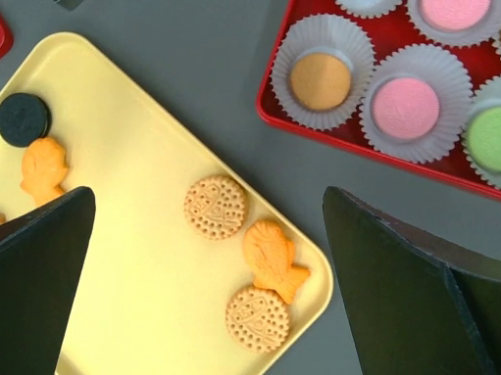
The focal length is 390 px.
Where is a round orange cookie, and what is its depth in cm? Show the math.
Location: (258, 316)
Endpoints: (226, 312), (288, 327)
Size in pixels = √((288 − 226)² + (327 − 312)²) = 64 px
Actual size ≈ 4.6 cm
Distance from the camera = focal length × actual size ÷ size in pixels = 390 × 4.6 ÷ 64 = 28.0 cm
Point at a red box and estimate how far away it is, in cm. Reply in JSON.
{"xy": [390, 31], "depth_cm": 28.1}
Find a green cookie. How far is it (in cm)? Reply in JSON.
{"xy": [499, 132], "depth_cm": 25.8}
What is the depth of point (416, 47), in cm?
25.5
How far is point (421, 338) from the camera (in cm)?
7.9
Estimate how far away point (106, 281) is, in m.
0.32
